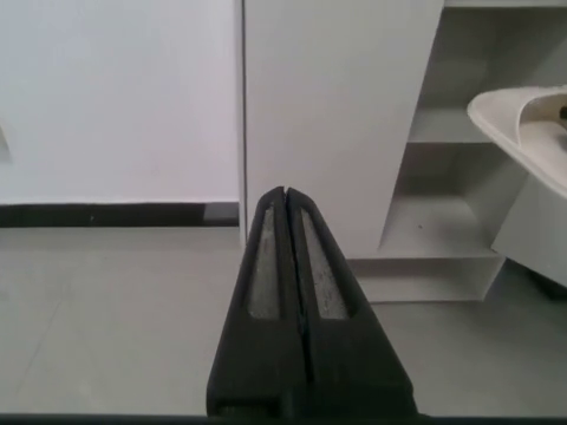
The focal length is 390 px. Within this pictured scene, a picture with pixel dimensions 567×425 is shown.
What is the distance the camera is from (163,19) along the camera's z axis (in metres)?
0.605

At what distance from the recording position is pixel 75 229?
787 mm

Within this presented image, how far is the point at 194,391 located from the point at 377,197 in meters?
0.395

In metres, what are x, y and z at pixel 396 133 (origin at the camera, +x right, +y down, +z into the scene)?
(0.142, -0.100, 0.506)

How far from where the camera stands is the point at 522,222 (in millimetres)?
602

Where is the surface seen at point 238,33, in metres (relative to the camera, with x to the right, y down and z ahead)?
(-0.050, -0.192, 0.412)

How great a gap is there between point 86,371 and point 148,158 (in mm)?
390

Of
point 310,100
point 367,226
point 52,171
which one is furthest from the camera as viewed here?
point 52,171

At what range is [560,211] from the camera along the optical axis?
567 mm

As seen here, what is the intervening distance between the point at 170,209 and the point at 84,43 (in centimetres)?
34.1

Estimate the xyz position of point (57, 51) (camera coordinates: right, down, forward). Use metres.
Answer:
(-0.378, -0.269, 0.611)

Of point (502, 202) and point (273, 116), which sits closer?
point (273, 116)

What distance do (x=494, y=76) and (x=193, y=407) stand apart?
2.313ft

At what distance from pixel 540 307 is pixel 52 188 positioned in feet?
3.193

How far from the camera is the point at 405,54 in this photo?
449 millimetres

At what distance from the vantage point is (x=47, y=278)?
68.9cm

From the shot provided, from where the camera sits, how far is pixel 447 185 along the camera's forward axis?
2.529ft

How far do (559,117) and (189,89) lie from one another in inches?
20.89

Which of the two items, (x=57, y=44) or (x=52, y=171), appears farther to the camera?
(x=52, y=171)

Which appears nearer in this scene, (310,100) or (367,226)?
(310,100)

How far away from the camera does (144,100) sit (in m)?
0.670

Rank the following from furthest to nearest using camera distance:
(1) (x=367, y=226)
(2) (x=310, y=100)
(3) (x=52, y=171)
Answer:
(3) (x=52, y=171) > (1) (x=367, y=226) > (2) (x=310, y=100)

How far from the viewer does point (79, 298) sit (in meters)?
0.665
